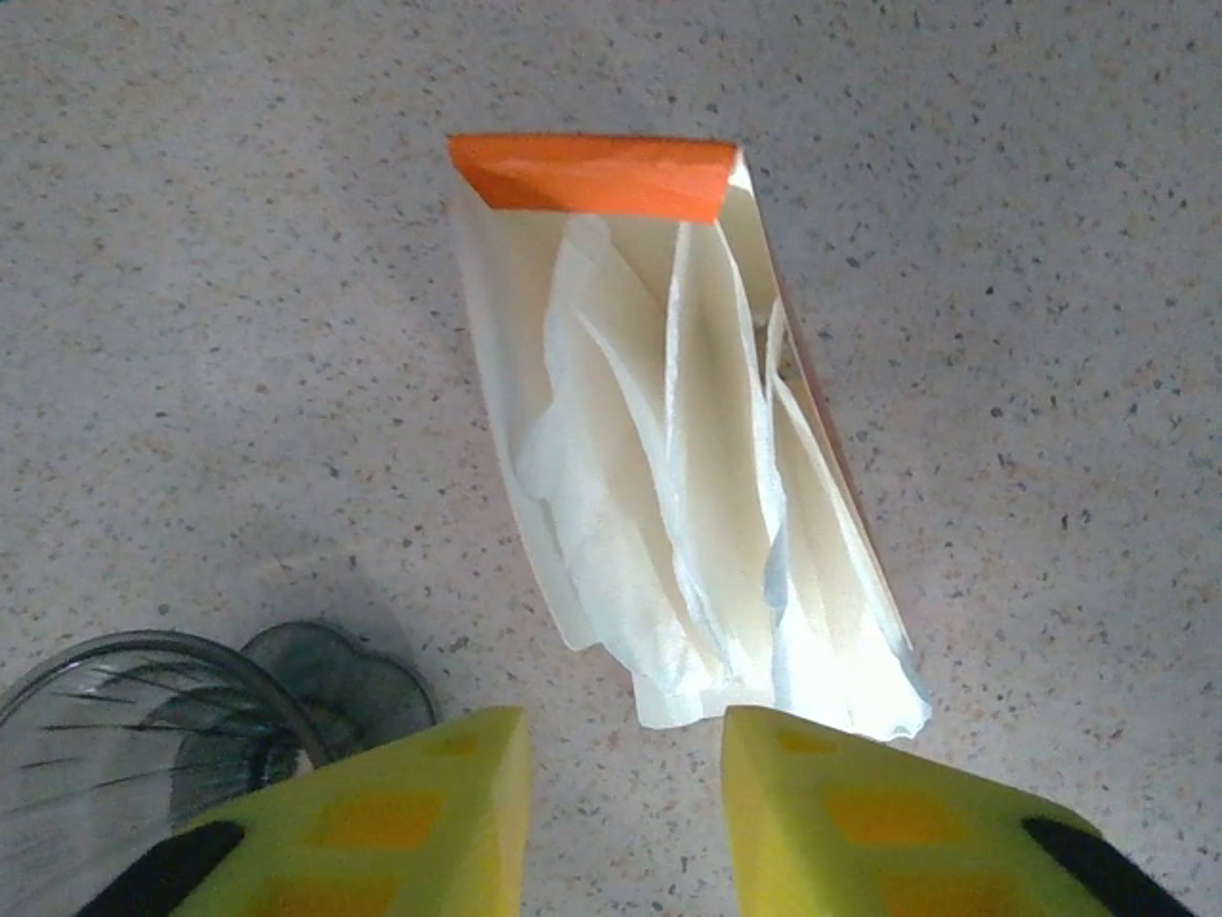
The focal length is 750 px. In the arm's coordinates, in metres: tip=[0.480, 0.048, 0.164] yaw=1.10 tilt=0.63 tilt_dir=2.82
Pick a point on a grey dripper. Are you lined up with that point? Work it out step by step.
Grey dripper: pixel (134, 747)
Where the gripper would land if it went straight down: (673, 649)
Error right in the image ≈ -0.144 m
Error up in the image ≈ -0.023 m
Image right, in the arm's axes = (cos(yaw), sin(yaw)) = (cos(1.10), sin(1.10)) = (0.454, 0.891)
Image up, in the arm's axes = (-sin(yaw), cos(yaw)) = (-0.891, 0.454)
Move = error right · image right + error up · image up = -0.144 · (0.454, 0.891) + (-0.023) · (-0.891, 0.454) = (-0.045, -0.139) m
Target = tip + move = (0.480, 0.048) + (-0.045, -0.139) = (0.435, -0.091) m
Distance to move = √((-0.045)² + (-0.139)²) = 0.146 m
Lined up (within 0.02 m)? 0.146 ≥ 0.02, so no
